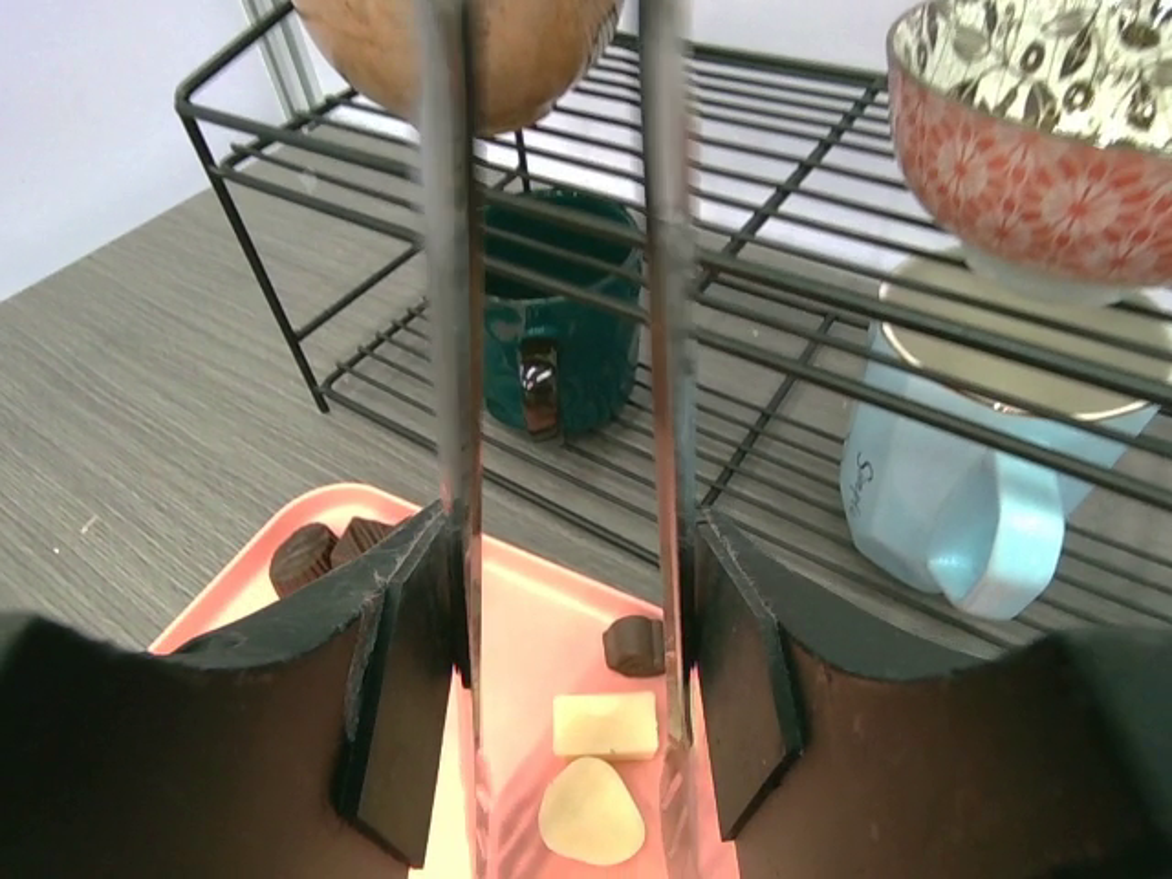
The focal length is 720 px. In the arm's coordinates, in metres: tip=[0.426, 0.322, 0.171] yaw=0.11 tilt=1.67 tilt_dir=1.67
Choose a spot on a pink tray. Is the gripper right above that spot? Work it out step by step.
Pink tray: at (542, 605)
Spot straight below the gripper: (610, 779)
Offset right in the picture ≈ -0.027 m
Offset up in the picture ≈ 0.069 m
Picture right, in the arm's axes = (cos(yaw), sin(yaw)) = (cos(0.11), sin(0.11)) = (0.994, 0.110)
Picture up, in the arm's axes = (-sin(yaw), cos(yaw)) = (-0.110, 0.994)
Move = offset right × picture right + offset up × picture up = -0.027 × (0.994, 0.110) + 0.069 × (-0.110, 0.994) = (-0.034, 0.066) m
Target = tip + move = (0.426, 0.322) + (-0.034, 0.066) = (0.392, 0.388) m
Length of the move = √((-0.034)² + 0.066²) = 0.074 m
Lined up (within 0.02 m)? 0.074 ≥ 0.02, so no
